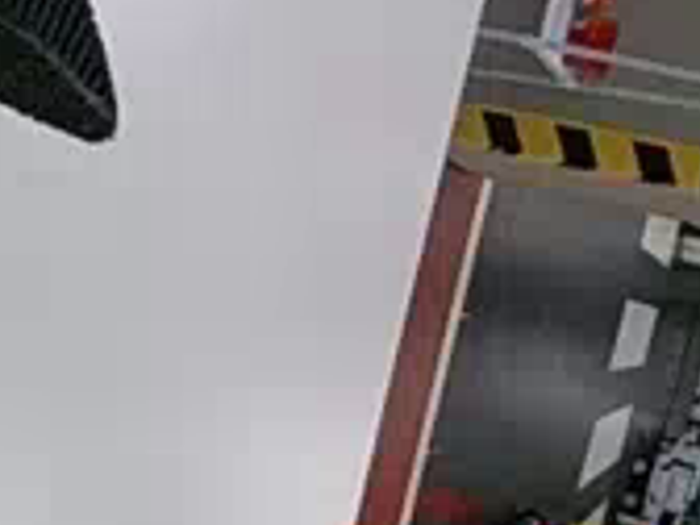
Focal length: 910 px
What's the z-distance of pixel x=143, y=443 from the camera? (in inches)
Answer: 15.3
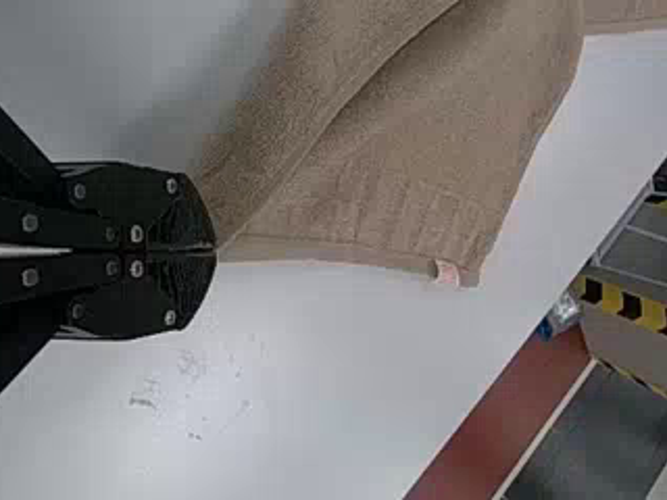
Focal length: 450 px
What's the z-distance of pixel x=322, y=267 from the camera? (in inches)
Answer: 13.0
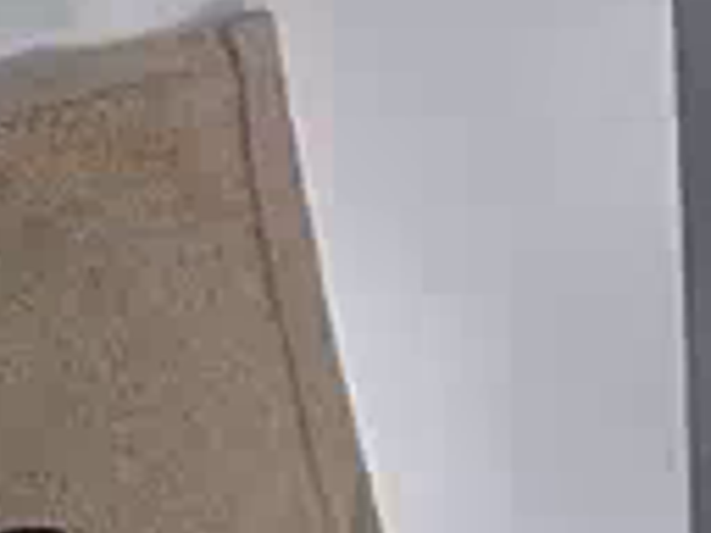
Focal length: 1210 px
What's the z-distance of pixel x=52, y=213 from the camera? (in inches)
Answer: 9.7
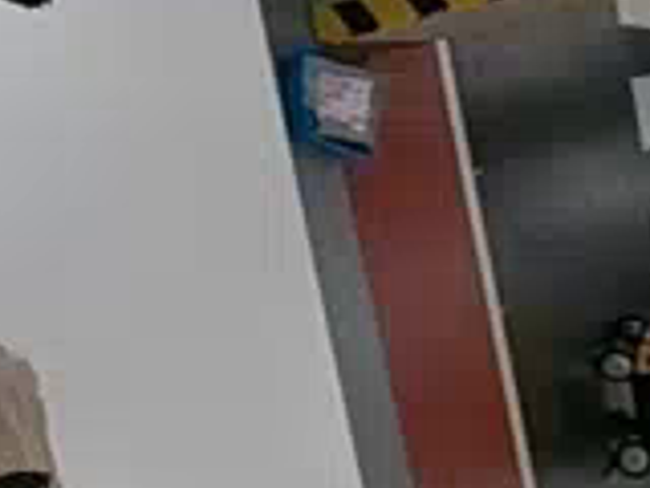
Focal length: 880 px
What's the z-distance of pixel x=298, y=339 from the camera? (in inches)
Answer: 21.2
